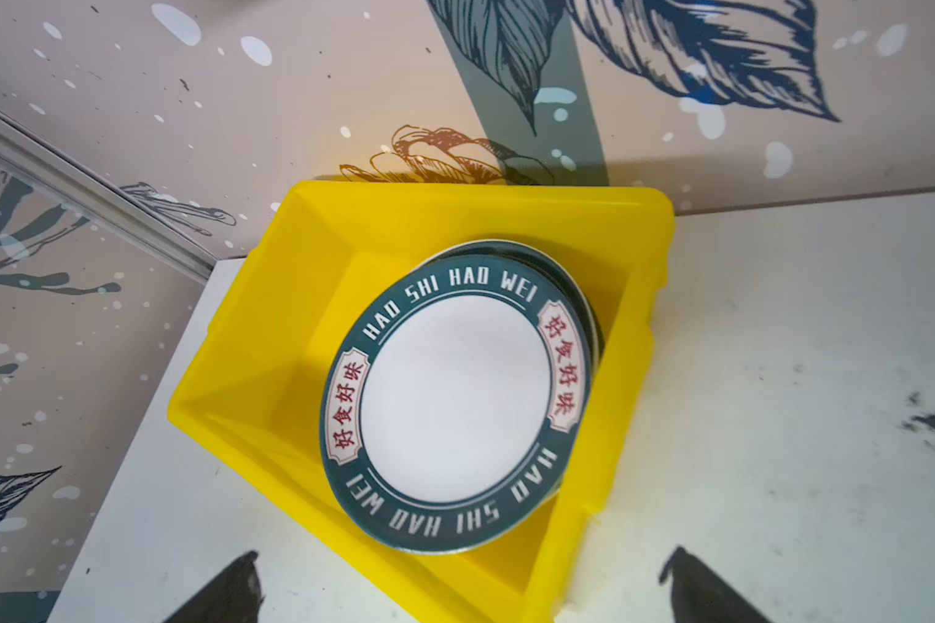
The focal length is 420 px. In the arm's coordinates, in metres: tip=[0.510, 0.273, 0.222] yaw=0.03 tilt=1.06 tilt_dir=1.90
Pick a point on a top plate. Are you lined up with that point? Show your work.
Top plate: at (457, 405)
Spot straight below the gripper: (617, 584)
Gap right in the picture ≈ -0.069 m
Gap up in the picture ≈ 0.095 m
Picture right, in the arm's axes = (cos(yaw), sin(yaw)) = (cos(0.03), sin(0.03)) = (1.000, 0.030)
Picture up, in the arm's axes = (-sin(yaw), cos(yaw)) = (-0.030, 1.000)
Move = gap right × picture right + gap up × picture up = -0.069 × (1.000, 0.030) + 0.095 × (-0.030, 1.000) = (-0.072, 0.093) m
Target = tip + move = (0.510, 0.273) + (-0.072, 0.093) = (0.438, 0.366) m
Distance to move = √((-0.072)² + 0.093²) = 0.118 m
Lined up (within 0.02 m)? 0.118 ≥ 0.02, so no
